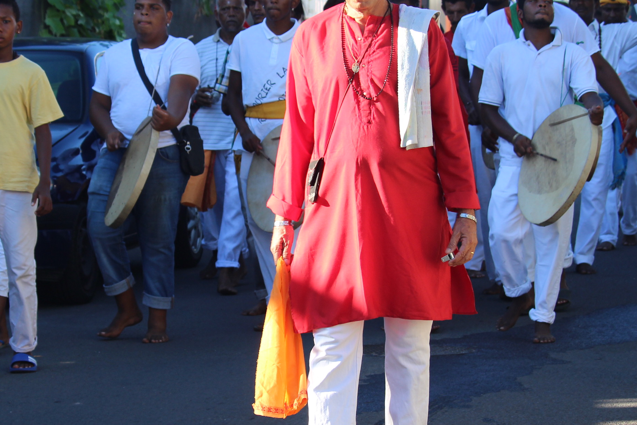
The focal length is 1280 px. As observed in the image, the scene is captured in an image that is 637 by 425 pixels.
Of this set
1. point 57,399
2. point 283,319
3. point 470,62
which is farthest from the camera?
point 470,62

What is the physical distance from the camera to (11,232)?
6.65 m

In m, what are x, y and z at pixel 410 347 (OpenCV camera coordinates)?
(0.33, 0.48, 4.57)

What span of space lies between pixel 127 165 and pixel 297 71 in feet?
9.59

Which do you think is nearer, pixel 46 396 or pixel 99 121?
pixel 46 396

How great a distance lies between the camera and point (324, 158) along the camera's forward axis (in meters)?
4.51

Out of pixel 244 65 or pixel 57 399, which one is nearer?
pixel 57 399

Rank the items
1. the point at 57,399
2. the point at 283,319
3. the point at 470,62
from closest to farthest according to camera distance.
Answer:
the point at 283,319
the point at 57,399
the point at 470,62

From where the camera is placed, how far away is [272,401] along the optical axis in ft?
14.5

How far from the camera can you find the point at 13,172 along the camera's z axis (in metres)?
6.57

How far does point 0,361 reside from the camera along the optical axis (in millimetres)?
7110

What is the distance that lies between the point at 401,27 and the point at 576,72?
332cm

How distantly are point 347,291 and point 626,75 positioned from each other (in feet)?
24.6

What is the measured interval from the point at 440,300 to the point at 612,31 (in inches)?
284

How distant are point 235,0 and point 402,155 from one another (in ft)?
17.4

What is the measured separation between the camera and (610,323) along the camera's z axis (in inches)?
319

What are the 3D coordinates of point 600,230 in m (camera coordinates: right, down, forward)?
(2.38, 0.15, 11.02)

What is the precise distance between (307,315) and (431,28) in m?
1.10

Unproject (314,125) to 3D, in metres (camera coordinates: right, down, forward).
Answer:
(-0.02, -0.31, 4.61)

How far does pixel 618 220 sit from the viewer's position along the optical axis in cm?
1179

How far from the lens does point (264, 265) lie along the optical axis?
299 inches

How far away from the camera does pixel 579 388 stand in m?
6.33

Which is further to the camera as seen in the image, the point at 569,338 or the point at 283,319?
the point at 569,338
